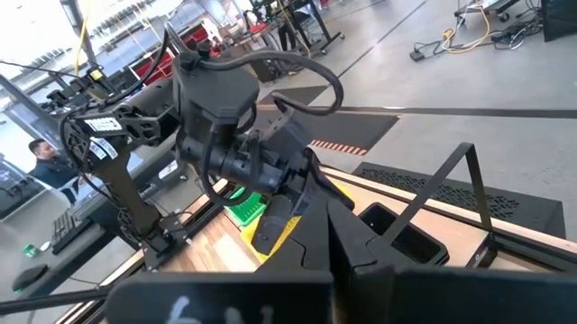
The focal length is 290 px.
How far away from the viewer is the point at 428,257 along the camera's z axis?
1.011 feet

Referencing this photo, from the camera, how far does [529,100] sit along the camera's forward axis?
1.742 m

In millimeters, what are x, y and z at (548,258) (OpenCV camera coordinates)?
(279, 104, 313)

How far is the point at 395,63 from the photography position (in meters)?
3.217

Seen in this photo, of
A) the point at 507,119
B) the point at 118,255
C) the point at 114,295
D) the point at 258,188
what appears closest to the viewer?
the point at 114,295

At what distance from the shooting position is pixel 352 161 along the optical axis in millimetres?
2174

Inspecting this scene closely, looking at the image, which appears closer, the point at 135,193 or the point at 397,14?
the point at 135,193

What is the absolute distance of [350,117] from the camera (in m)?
2.723

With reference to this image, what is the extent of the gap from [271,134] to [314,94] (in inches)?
129.49

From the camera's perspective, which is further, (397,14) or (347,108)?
(397,14)

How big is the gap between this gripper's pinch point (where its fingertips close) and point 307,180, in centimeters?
22.0

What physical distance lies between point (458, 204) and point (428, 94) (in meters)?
1.901

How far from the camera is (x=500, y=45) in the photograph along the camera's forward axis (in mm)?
2401

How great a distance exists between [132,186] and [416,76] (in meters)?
2.753

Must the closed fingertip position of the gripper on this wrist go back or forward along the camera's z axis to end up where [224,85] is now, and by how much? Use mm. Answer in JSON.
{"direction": "forward", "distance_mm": 153}

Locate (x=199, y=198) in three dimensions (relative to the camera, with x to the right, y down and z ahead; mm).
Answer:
(-297, 112, 922)

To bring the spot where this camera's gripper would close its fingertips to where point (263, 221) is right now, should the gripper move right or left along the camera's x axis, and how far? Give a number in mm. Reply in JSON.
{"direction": "left", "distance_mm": 38}

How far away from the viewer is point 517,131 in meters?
1.601

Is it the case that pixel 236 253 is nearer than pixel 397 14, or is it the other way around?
pixel 236 253

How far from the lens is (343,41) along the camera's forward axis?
458.9 cm

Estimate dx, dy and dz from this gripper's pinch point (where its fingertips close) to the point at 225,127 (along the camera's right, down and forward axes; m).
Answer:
(-0.074, -0.053, 0.165)

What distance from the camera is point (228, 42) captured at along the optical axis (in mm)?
4465

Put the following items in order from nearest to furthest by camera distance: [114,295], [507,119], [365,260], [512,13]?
[114,295] → [365,260] → [507,119] → [512,13]

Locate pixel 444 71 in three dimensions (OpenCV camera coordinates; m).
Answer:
(1.338, -0.816, 2.560)

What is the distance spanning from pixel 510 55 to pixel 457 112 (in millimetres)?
748

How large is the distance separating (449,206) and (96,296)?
79.5 cm

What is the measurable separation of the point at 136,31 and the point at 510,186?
15.298ft
